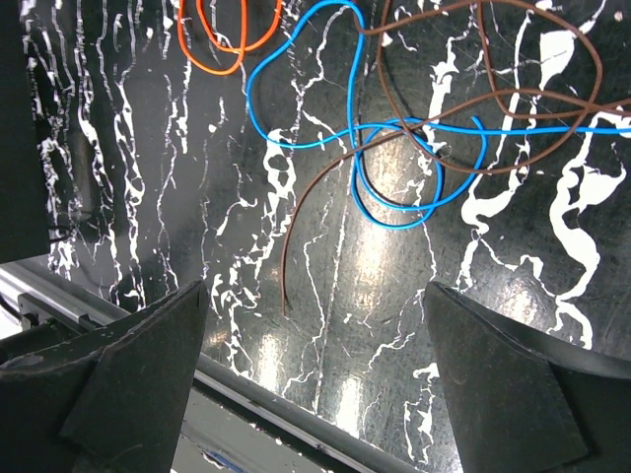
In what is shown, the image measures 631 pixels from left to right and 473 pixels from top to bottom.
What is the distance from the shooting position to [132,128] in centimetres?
32.1

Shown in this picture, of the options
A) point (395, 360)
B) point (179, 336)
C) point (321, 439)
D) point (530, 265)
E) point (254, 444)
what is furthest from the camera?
point (254, 444)

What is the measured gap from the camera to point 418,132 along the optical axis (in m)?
0.204

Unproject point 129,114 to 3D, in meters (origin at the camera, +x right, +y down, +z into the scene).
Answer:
(-0.158, -0.105, 0.319)

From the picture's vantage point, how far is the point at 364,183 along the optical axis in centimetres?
22.1

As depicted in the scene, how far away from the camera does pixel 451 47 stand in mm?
186

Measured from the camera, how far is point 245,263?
0.952 ft

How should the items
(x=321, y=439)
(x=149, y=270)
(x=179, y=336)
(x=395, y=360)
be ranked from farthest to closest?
(x=149, y=270), (x=321, y=439), (x=395, y=360), (x=179, y=336)

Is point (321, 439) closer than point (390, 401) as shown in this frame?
No

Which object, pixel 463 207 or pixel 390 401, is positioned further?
pixel 390 401

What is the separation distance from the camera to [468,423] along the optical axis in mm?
106

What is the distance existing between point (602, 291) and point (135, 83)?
1.122 feet

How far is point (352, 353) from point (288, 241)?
0.087 meters

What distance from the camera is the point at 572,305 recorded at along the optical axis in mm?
186

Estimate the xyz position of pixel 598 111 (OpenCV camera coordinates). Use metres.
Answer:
(0.119, -0.055, 0.163)

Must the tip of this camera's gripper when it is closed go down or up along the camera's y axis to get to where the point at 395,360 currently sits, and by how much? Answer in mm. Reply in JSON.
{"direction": "down", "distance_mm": 56}

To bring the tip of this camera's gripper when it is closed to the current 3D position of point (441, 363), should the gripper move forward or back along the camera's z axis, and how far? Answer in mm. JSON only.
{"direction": "back", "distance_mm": 20}

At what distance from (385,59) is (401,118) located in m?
0.034

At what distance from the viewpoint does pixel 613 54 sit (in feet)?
0.514

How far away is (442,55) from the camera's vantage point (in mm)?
189

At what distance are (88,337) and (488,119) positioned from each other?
185mm

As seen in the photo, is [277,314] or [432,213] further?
[277,314]

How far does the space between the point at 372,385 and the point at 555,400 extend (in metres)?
0.203

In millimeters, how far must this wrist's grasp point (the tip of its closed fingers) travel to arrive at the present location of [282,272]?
127

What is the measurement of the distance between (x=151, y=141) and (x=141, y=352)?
0.262m

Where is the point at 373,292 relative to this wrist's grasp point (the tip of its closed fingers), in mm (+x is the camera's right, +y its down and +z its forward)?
(35, 13, 91)

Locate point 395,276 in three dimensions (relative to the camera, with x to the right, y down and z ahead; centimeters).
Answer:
(4.5, 2.1, 23.0)
